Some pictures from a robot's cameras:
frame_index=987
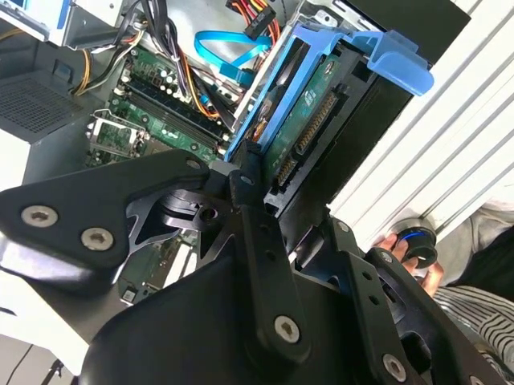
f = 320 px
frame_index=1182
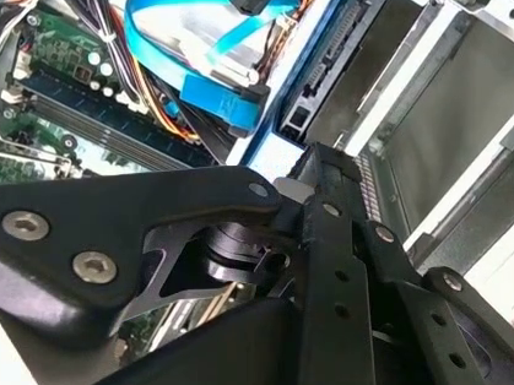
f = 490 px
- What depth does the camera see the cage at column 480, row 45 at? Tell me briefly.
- Maybe 10.4 inches.
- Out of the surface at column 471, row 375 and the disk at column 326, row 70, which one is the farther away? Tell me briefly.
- The disk at column 326, row 70 is deeper.
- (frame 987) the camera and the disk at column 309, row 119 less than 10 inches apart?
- Yes.
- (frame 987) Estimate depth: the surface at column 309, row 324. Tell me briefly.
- 2.9 inches, roughly.
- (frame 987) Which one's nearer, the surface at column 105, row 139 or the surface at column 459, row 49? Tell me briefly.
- Going with the surface at column 459, row 49.
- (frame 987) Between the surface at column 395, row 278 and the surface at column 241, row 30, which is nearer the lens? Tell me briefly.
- The surface at column 395, row 278 is closer to the camera.
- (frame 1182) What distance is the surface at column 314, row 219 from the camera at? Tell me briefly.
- The camera is 4.3 inches from the surface at column 314, row 219.
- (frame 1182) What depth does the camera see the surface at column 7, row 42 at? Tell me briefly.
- I'd estimate 13.1 inches.
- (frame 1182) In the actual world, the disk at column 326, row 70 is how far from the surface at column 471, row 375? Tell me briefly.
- Around 4.9 inches, point to point.
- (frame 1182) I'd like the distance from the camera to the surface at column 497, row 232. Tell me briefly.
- I'd estimate 7.0 inches.
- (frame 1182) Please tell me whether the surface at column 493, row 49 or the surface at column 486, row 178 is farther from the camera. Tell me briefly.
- The surface at column 493, row 49 is more distant.
